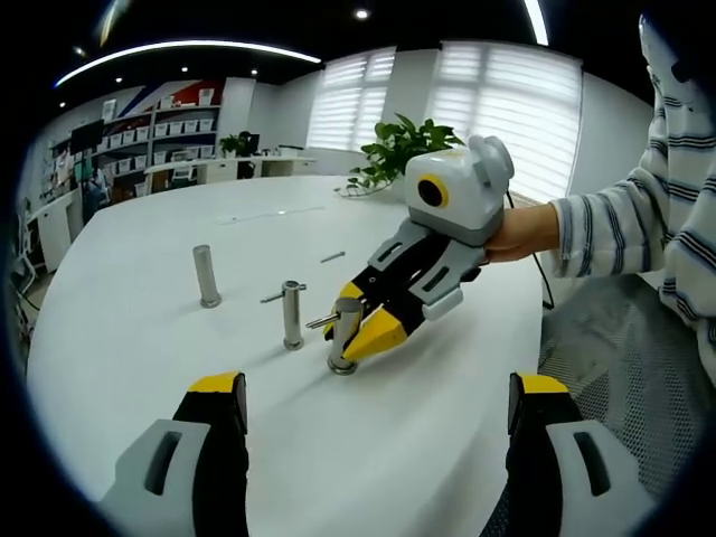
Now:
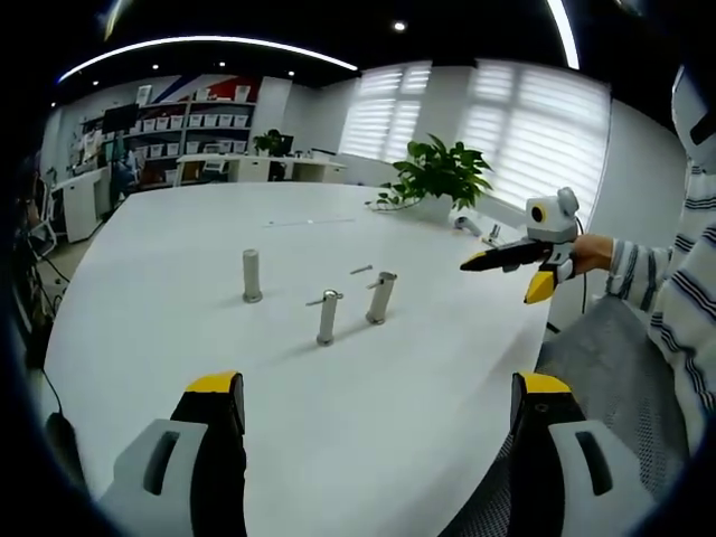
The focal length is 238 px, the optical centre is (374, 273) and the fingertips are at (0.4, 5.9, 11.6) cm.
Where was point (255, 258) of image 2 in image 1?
[206, 255]
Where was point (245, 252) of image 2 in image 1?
[196, 248]
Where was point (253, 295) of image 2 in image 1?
[211, 299]
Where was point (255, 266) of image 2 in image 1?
[208, 264]
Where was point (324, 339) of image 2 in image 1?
[293, 342]
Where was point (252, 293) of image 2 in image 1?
[209, 297]
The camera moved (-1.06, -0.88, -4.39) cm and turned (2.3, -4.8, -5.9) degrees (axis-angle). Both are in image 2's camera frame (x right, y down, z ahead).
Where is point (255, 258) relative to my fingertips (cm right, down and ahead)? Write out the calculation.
In image 1: (206, 255)
Lens distortion: too large to triangulate
Depth ≈ 25.2 cm
Right of the camera ≈ -13.8 cm
Down from the camera ≈ -1.7 cm
Offset = (right, down, depth) - fingertips = (-13.8, -1.7, 25.2) - (0.4, 5.9, 11.6) = (-14.2, -7.6, 13.6) cm
Between the fingers? no
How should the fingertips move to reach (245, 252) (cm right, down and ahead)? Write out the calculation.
In image 1: (196, 248)
Lens distortion: too large to triangulate
Depth ≈ 24.8 cm
Right of the camera ≈ -15.0 cm
Down from the camera ≈ -2.5 cm
Offset = (right, down, depth) - fingertips = (-15.0, -2.5, 24.8) - (0.4, 5.9, 11.6) = (-15.4, -8.4, 13.2) cm
Between the fingers? no
